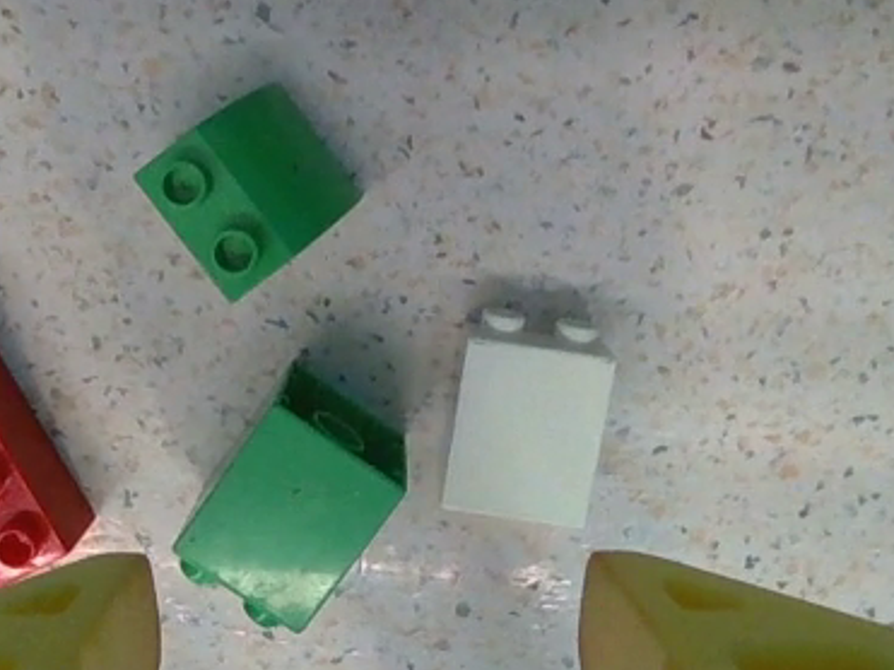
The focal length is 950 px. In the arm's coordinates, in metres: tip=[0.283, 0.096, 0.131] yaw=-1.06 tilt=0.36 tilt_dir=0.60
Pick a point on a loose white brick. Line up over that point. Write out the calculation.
Loose white brick: pixel (528, 415)
Spot straight below the gripper: (381, 349)
Error right in the picture ≈ 0.031 m
Error up in the picture ≈ -0.010 m
Picture right, in the arm's axes = (cos(yaw), sin(yaw)) = (cos(-1.06), sin(-1.06)) = (0.489, -0.872)
Picture up, in the arm's axes = (-sin(yaw), cos(yaw)) = (0.872, 0.489)
Move = error right * picture right + error up * picture up = 0.031 * (0.489, -0.872) + (-0.010) * (0.872, 0.489) = (0.006, -0.032) m
New position = tip + move = (0.283, 0.096) + (0.006, -0.032) = (0.289, 0.064) m
Distance to move = sqrt(0.006^2 + (-0.032)^2) = 0.033 m
Lined up to begin with (within 0.02 m)? 0.033 >= 0.02, so no
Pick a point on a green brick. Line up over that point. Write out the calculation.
Green brick: pixel (295, 495)
Spot straight below the gripper: (381, 349)
Error right in the picture ≈ -0.017 m
Error up in the picture ≈ -0.022 m
Picture right, in the arm's axes = (cos(yaw), sin(yaw)) = (cos(-1.06), sin(-1.06)) = (0.489, -0.872)
Picture up, in the arm's axes = (-sin(yaw), cos(yaw)) = (0.872, 0.489)
Move = error right * picture right + error up * picture up = -0.017 * (0.489, -0.872) + (-0.022) * (0.872, 0.489) = (-0.027, 0.004) m
New position = tip + move = (0.283, 0.096) + (-0.027, 0.004) = (0.256, 0.100) m
Distance to move = sqrt((-0.027)^2 + 0.004^2) = 0.027 m
Lined up to begin with (within 0.02 m)? 0.027 >= 0.02, so no
